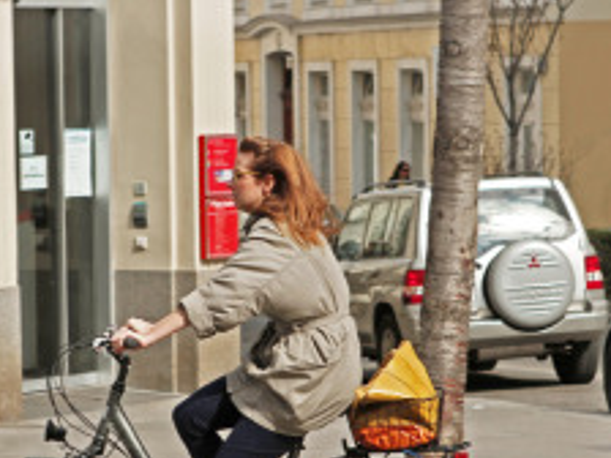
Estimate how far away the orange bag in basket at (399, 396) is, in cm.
818.0
